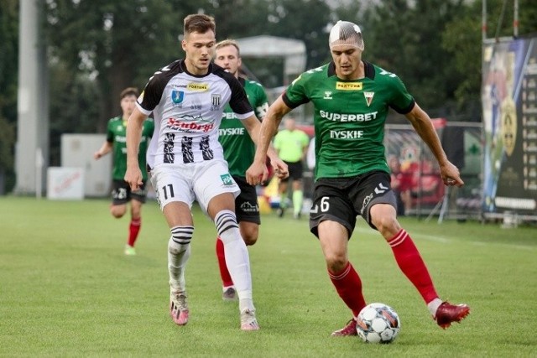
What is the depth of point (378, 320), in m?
16.141
